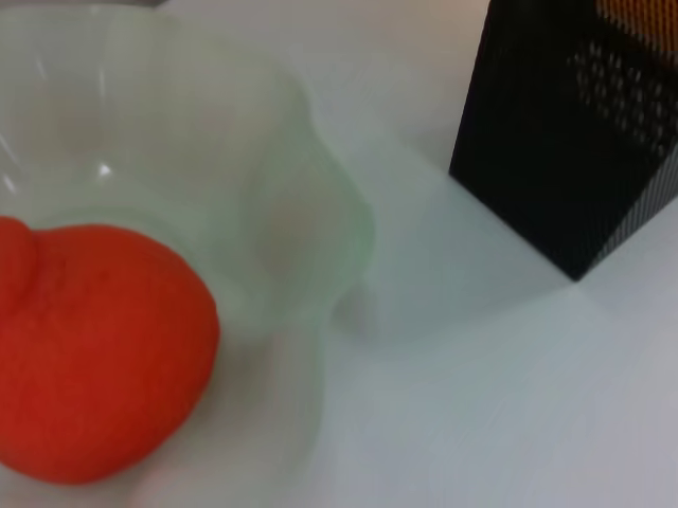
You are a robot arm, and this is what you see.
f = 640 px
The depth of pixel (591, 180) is 8.3 inches.
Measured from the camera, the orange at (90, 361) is 7.1 inches away.
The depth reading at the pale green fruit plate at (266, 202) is 10.1 inches.
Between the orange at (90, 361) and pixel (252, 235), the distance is 3.7 inches.
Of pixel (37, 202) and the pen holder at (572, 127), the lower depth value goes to the pen holder at (572, 127).
